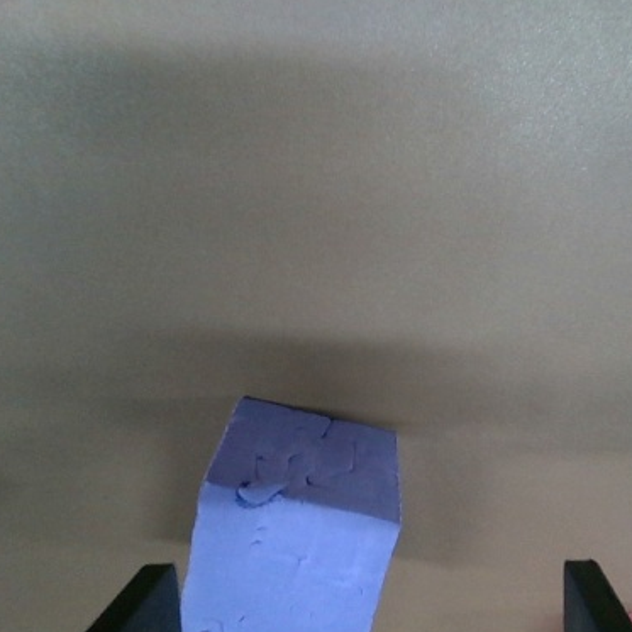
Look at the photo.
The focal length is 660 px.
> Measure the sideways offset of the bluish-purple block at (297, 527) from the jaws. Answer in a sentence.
It comes to 2.5 centimeters left.
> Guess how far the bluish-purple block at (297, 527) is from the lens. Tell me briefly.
Looks like 20.2 centimeters.
